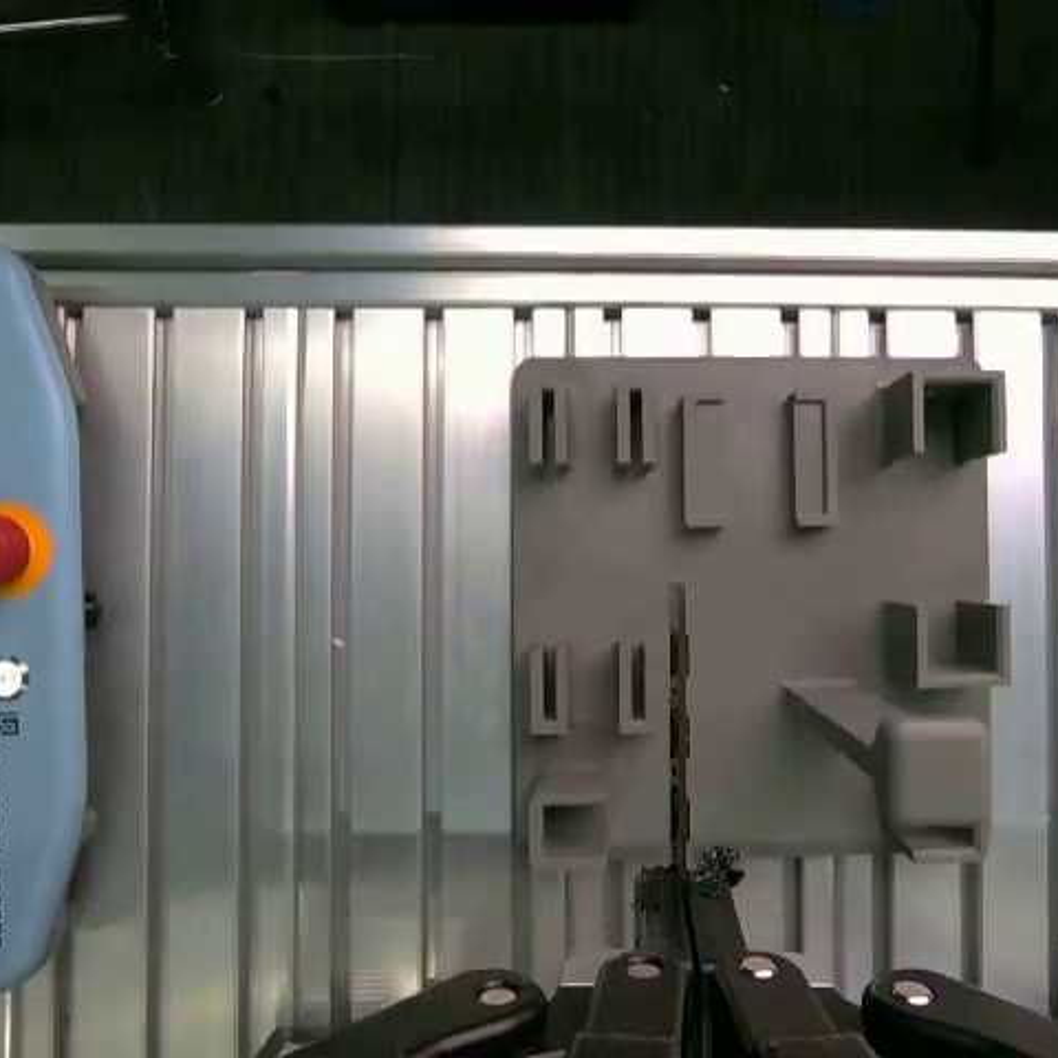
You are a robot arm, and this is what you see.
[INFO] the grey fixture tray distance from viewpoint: 372 mm
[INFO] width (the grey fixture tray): 201 mm
